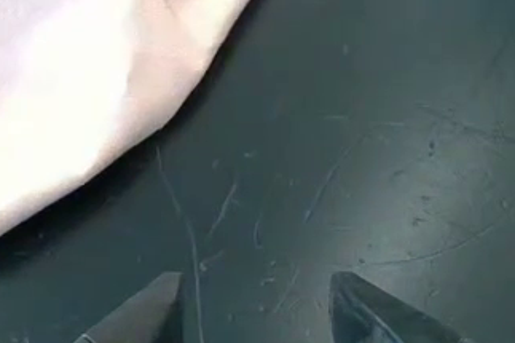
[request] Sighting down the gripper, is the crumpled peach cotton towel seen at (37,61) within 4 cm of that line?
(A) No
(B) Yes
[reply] A
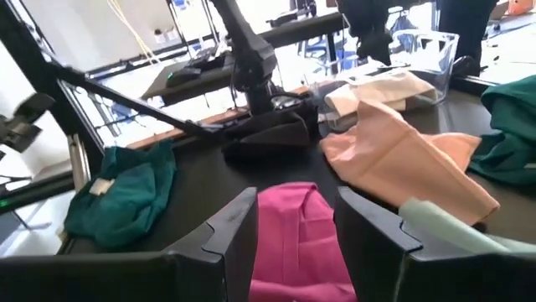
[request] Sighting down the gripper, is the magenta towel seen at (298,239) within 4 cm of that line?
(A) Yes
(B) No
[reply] B
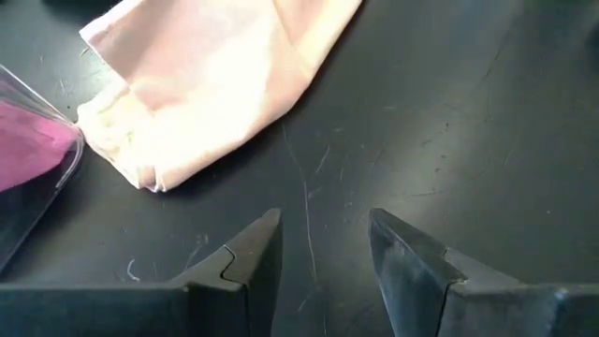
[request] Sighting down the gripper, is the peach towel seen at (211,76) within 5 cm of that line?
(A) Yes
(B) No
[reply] B
